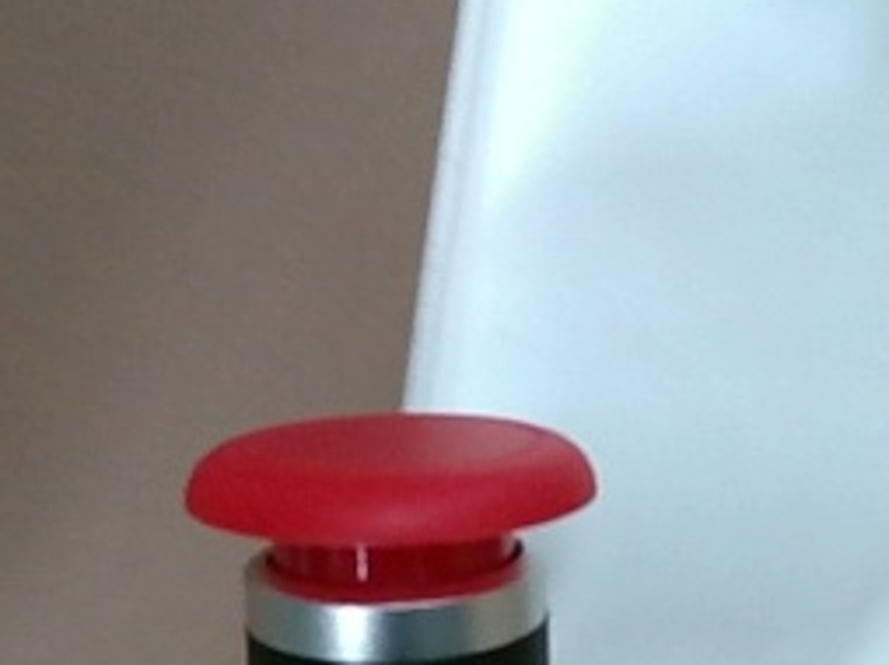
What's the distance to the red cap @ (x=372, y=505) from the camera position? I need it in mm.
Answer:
121 mm
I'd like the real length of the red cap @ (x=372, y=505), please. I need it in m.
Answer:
0.04 m
